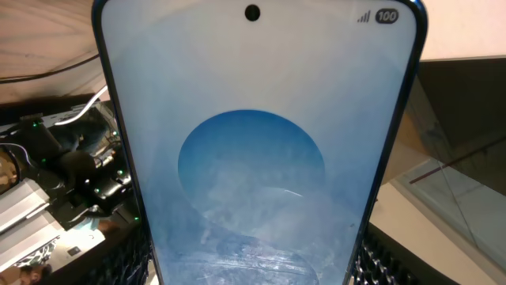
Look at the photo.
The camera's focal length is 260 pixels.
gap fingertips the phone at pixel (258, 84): 5.7 cm.
